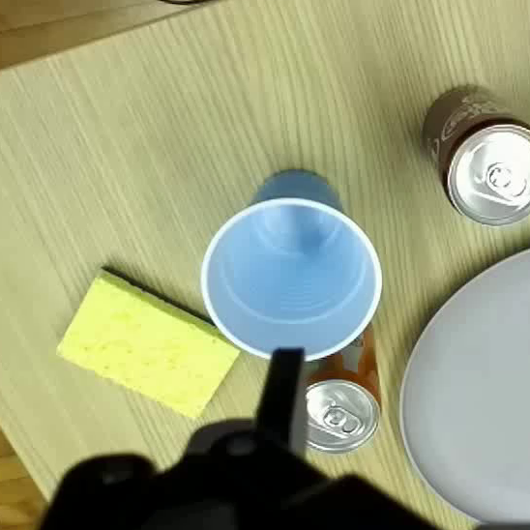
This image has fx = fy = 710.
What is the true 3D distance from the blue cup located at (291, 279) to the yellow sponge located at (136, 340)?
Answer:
roughly 124 millimeters
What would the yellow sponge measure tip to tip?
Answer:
roughly 108 millimeters
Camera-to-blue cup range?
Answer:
roughly 450 millimeters
